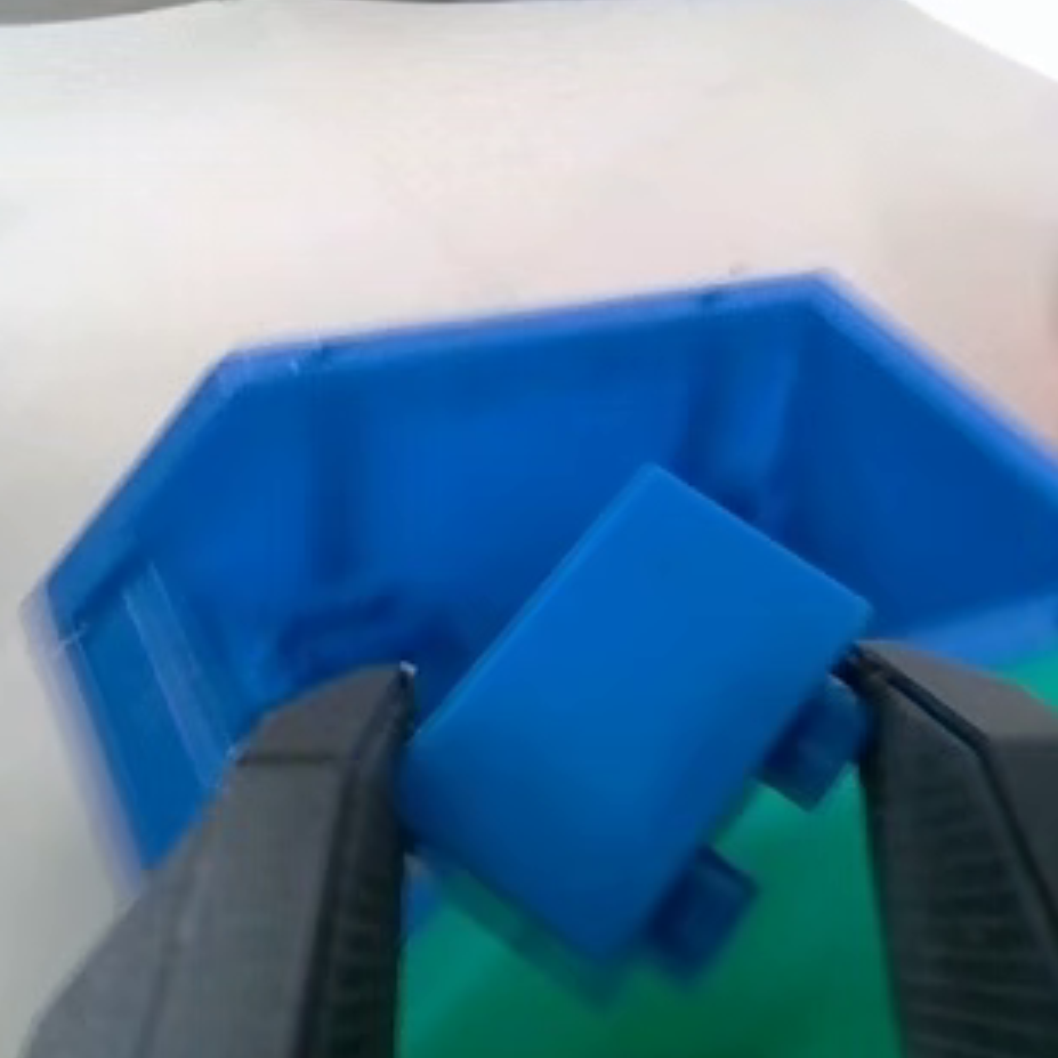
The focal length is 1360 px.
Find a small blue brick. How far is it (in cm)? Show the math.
Location: (638, 707)
Opposite edges: (520, 909), (767, 539)
Apparent size = sqrt((767 - 520)^2 + (909 - 539)^2) = 445 px
Physical size ≈ 3.2 cm
Depth = focal length * physical size / apparent size = 1360 * 3.2 / 445 = 9.8 cm
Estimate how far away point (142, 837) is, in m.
0.22
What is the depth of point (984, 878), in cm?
7.2
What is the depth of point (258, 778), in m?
0.08
